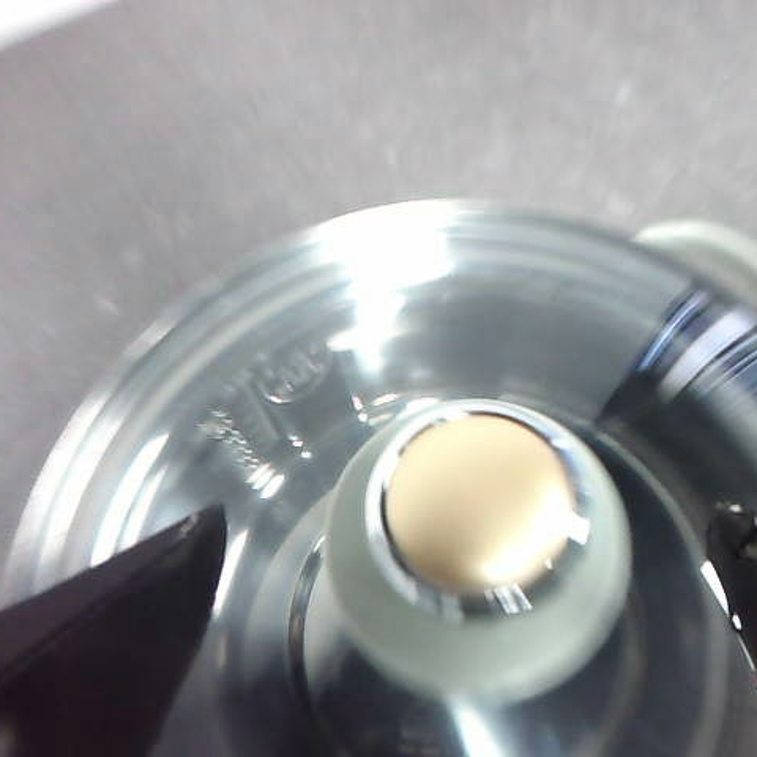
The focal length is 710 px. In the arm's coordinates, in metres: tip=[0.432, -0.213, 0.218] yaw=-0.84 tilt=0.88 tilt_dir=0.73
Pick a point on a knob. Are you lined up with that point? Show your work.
Knob: pixel (483, 544)
Where the gripper would land, going straight down: (471, 547)
Gap right in the image ≈ 0.002 m
Gap up in the image ≈ 0.001 m
Image right, in the arm's axes = (cos(yaw), sin(yaw)) = (cos(-0.84), sin(-0.84)) = (0.667, -0.745)
Image up, in the arm's axes = (-sin(yaw), cos(yaw)) = (0.745, 0.667)
Move = gap right × image right + gap up × image up = 0.002 × (0.667, -0.745) + 0.001 × (0.745, 0.667) = (0.002, -0.001) m
Goal = tip + move = (0.432, -0.213) + (0.002, -0.001) = (0.434, -0.214) m
Distance to move = √(0.002² + (-0.001)²) = 0.002 m
Lined up (within 0.02 m)? 0.002 < 0.02, so yes
